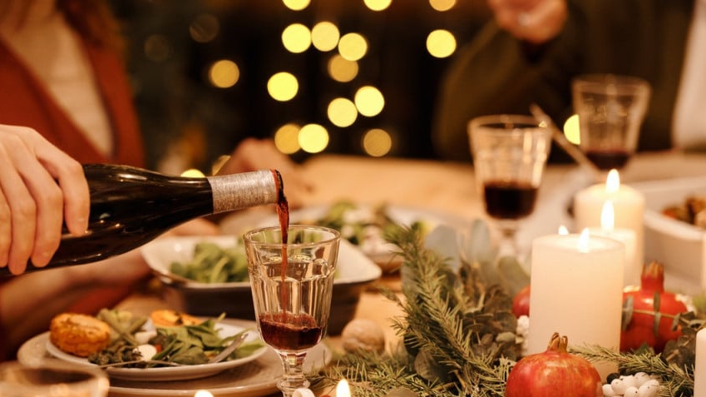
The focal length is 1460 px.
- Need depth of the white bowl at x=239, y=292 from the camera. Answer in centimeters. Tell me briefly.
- The white bowl at x=239, y=292 sits 139.2 cm from the camera.
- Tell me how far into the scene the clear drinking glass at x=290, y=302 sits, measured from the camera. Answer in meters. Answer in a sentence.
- The distance between the lens and the clear drinking glass at x=290, y=302 is 1.124 m.
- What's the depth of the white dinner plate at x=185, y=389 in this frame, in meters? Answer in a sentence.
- The white dinner plate at x=185, y=389 is at a depth of 1.174 m.
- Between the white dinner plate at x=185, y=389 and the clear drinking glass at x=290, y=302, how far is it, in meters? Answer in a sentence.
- The direct distance between the clear drinking glass at x=290, y=302 and the white dinner plate at x=185, y=389 works out to 0.122 m.
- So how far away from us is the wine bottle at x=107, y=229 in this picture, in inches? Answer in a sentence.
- Seen from the camera, the wine bottle at x=107, y=229 lies at a depth of 47.1 in.
